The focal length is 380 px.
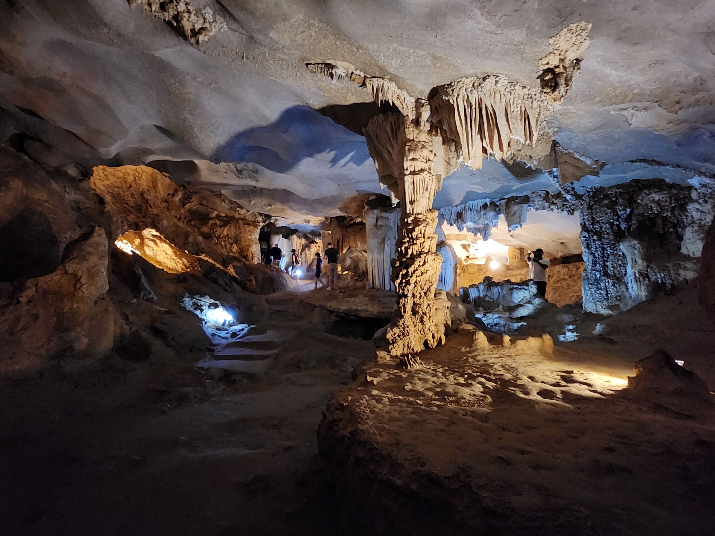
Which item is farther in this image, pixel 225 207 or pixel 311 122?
pixel 225 207

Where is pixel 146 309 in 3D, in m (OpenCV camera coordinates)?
(-4.60, 0.90, 8.01)

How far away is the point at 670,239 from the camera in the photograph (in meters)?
10.7

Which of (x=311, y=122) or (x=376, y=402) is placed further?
(x=311, y=122)

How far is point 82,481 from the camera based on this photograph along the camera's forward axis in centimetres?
352

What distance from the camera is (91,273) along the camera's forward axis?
19.9 ft

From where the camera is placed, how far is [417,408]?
3615mm

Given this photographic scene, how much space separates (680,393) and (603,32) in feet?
13.2

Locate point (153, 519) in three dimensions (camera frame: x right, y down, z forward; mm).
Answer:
(-1668, 2050, 2986)

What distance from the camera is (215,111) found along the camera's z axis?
22.9ft

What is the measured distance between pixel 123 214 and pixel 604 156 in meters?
14.4

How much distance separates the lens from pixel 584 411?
3587 mm

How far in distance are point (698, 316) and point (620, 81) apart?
5991 mm

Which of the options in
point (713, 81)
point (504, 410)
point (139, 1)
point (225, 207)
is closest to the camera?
point (504, 410)

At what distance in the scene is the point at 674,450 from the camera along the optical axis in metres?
2.53

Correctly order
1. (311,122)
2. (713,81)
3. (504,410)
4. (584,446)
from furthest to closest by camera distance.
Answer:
(311,122) → (713,81) → (504,410) → (584,446)

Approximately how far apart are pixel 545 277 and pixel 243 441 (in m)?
15.8

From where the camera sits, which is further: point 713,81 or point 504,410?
point 713,81

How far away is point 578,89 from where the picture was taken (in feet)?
19.2

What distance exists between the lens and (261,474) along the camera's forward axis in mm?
3594

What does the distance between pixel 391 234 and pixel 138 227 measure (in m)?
8.60

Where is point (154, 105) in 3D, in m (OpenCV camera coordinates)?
(-3.74, -2.99, 6.81)

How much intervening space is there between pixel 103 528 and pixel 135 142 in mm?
7601
